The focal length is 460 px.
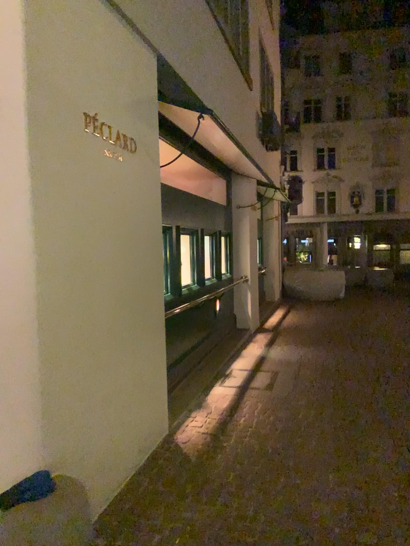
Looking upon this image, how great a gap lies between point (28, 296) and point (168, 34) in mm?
2743

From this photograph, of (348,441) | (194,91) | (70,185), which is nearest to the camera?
(70,185)

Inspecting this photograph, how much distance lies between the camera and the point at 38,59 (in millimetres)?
2078

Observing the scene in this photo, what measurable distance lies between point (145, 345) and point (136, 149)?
141 cm

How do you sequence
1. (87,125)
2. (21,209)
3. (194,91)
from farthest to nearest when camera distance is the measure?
(194,91) → (87,125) → (21,209)

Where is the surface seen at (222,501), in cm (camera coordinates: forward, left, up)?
(277, -11, -142)

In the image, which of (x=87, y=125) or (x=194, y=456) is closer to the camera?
(x=87, y=125)

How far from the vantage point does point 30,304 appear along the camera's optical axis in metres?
2.12

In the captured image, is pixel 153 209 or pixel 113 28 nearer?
pixel 113 28

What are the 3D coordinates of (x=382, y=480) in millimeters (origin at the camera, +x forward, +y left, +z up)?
(3084, -1200, -1436)

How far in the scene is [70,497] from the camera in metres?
1.99

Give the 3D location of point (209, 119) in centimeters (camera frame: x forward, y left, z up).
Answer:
(417, -5, 135)

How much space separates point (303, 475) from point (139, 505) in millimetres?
1141

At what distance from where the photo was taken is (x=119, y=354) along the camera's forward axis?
2891 millimetres

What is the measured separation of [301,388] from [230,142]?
8.65 ft

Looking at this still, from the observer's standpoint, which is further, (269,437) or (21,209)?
(269,437)

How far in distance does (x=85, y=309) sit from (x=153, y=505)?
124 cm

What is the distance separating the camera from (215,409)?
13.8 ft

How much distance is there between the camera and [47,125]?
7.03ft

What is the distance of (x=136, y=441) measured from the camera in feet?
10.3

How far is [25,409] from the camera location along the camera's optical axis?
213 centimetres

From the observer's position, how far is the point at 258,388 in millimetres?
4723

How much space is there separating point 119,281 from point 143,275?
0.44m
